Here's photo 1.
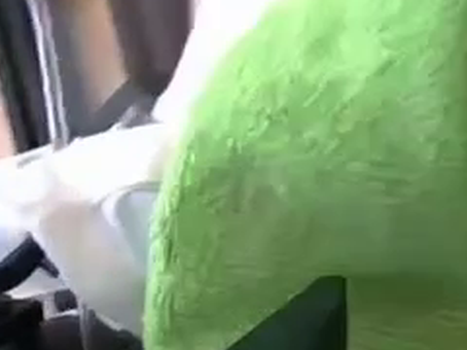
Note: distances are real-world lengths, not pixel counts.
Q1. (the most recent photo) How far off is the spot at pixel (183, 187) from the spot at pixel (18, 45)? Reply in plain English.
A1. approx 15.9 cm

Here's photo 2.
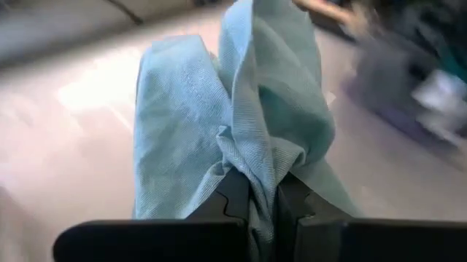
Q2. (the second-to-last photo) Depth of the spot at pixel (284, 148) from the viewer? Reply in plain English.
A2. Somewhere near 11.5 cm.

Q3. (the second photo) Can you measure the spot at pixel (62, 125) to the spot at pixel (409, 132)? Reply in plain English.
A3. That's roughly 50.5 cm.

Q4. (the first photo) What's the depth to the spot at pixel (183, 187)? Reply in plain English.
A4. The spot at pixel (183, 187) sits about 12.8 cm away.

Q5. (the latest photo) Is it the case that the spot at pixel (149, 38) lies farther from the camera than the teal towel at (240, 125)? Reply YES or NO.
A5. YES.

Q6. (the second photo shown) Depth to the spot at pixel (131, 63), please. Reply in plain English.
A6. I'd estimate 38.8 cm.

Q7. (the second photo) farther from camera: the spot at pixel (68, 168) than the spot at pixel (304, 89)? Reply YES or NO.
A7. YES.

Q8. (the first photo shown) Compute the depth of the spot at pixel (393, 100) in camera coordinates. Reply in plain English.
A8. It's about 10.3 cm away.

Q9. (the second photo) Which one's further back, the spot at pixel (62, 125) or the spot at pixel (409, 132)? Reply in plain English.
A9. Probably the spot at pixel (409, 132).

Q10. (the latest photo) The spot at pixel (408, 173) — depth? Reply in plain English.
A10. Roughly 33.0 cm.

